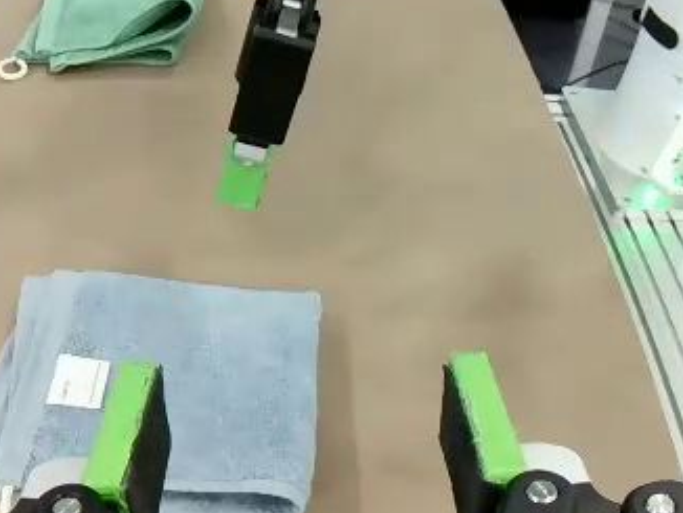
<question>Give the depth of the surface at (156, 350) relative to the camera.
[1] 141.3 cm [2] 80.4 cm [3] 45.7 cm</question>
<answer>[3] 45.7 cm</answer>
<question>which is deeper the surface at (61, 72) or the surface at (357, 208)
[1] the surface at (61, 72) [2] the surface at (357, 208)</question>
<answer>[1] the surface at (61, 72)</answer>
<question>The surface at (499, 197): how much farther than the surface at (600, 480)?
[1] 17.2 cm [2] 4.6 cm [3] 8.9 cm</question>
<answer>[1] 17.2 cm</answer>
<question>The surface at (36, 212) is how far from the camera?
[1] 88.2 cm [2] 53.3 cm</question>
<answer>[2] 53.3 cm</answer>
